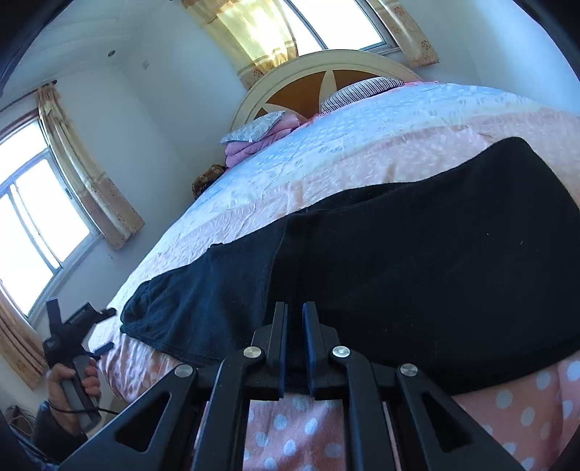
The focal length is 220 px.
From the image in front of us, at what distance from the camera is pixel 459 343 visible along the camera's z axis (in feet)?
0.247

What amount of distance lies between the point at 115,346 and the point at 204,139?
214.1 cm

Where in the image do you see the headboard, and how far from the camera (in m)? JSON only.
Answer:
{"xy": [326, 65], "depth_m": 1.279}

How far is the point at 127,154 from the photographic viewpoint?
153.9 centimetres

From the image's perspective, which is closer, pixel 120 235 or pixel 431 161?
pixel 431 161

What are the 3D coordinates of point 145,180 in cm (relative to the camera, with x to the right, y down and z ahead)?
(-136.9, -64.0, 168.8)

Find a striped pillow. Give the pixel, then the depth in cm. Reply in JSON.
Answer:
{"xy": [363, 92], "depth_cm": 113.9}

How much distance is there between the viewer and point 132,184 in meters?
1.565

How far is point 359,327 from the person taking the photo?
11.2cm

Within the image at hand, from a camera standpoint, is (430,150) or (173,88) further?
(173,88)

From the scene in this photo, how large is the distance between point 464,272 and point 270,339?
103 millimetres

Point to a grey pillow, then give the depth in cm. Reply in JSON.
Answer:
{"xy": [254, 134], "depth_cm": 129.7}

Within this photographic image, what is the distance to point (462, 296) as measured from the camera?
0.286ft

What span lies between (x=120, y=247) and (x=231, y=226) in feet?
5.063

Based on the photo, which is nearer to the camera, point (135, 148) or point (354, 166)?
point (354, 166)

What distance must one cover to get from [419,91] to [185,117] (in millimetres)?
2103

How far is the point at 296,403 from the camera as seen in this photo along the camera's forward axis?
3.86 inches

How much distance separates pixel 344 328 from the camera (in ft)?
0.381

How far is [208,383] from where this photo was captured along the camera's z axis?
63 mm

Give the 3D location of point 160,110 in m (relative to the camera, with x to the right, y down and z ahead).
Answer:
(-1.425, -1.509, 1.758)
